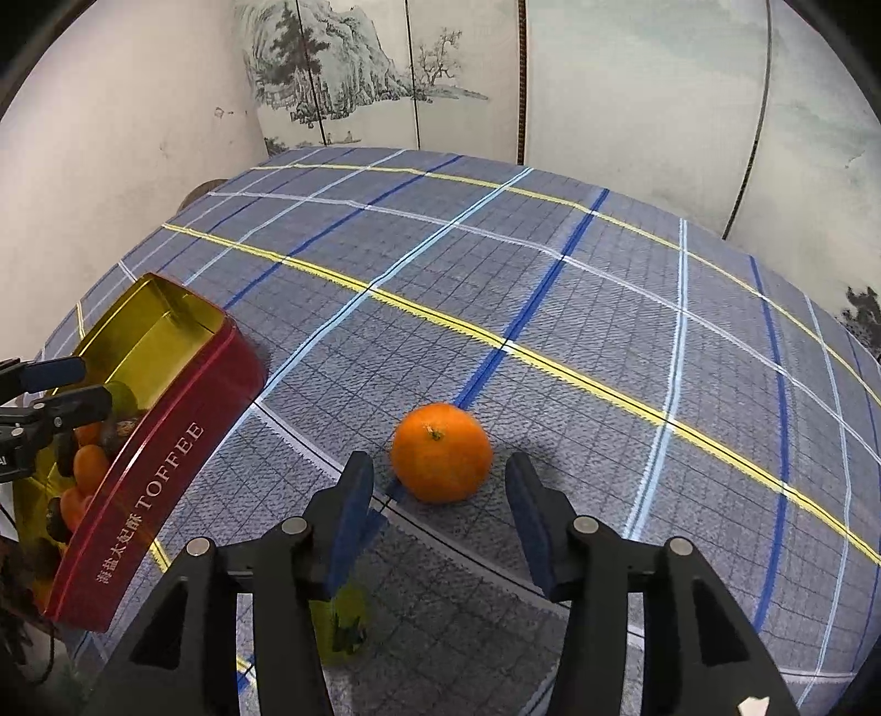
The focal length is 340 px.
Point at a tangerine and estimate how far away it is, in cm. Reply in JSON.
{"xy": [441, 451], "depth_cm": 12.2}
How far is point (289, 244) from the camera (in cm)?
28.2
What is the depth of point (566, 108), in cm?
49.9
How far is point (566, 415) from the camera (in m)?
0.161
